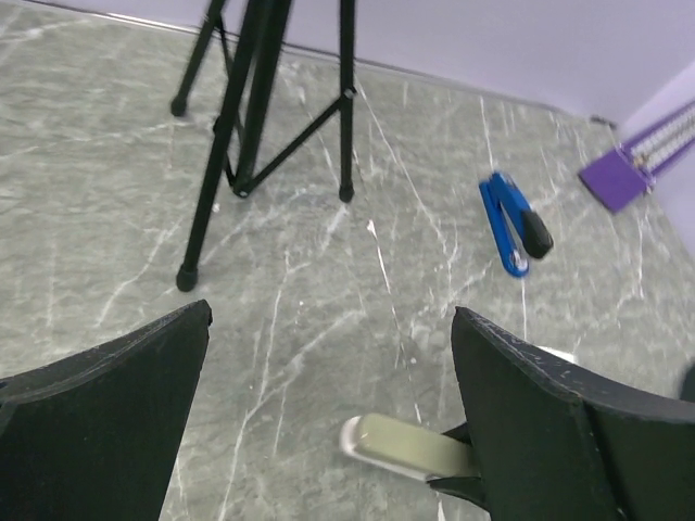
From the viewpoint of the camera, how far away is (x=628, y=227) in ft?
2.28

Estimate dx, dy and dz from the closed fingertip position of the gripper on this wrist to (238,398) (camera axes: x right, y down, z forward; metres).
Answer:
(-0.085, 0.097, 0.208)

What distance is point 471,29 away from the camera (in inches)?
25.66

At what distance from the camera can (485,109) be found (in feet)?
2.37

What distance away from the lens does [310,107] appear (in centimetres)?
56.9

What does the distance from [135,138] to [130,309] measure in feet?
0.65

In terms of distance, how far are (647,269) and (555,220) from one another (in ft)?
0.57

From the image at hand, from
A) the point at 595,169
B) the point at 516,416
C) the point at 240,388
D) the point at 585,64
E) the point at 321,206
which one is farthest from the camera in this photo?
the point at 585,64

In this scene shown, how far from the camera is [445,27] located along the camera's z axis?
644mm

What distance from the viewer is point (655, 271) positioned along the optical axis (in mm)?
660

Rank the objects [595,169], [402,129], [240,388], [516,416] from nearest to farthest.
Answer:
[516,416], [240,388], [402,129], [595,169]

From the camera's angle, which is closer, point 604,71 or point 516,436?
point 516,436

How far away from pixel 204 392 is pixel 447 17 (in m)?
0.61

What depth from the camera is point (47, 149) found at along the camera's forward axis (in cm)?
40.9

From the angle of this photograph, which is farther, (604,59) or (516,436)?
(604,59)

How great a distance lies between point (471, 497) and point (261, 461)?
0.16m

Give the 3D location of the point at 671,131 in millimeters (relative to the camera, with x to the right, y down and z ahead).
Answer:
(479, -194, 619)

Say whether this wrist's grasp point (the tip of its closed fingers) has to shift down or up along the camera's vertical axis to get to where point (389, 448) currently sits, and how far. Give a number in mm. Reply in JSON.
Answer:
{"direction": "down", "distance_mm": 117}

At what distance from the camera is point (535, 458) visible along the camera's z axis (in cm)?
8.2

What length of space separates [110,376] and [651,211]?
2.924ft

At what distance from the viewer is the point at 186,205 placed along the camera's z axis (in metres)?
0.43

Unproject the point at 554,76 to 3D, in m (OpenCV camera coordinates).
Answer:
(0.373, -0.334, 0.754)

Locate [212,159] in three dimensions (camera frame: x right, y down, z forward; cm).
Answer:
(-9.7, -7.6, 30.7)

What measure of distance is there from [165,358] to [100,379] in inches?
1.18

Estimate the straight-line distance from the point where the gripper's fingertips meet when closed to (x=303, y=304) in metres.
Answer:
0.28

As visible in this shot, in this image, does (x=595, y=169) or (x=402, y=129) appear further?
(x=595, y=169)

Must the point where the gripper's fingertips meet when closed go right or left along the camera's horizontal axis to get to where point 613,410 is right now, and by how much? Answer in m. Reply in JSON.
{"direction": "right", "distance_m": 0.045}
